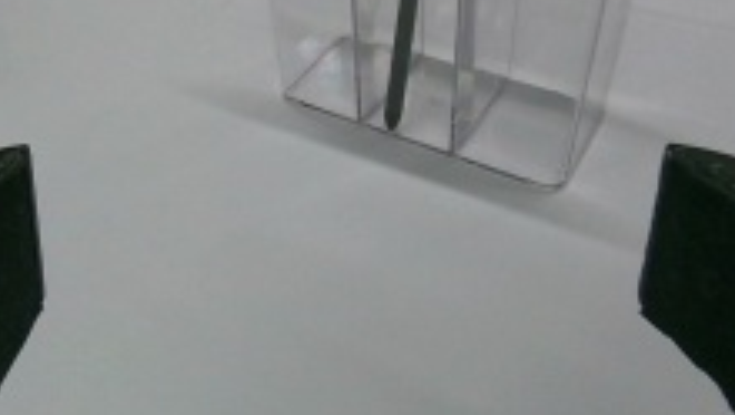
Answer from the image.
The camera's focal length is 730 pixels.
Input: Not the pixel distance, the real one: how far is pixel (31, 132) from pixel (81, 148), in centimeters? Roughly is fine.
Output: 3 cm
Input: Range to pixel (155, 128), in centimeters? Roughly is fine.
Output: 31 cm
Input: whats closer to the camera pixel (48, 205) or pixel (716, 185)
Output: pixel (716, 185)
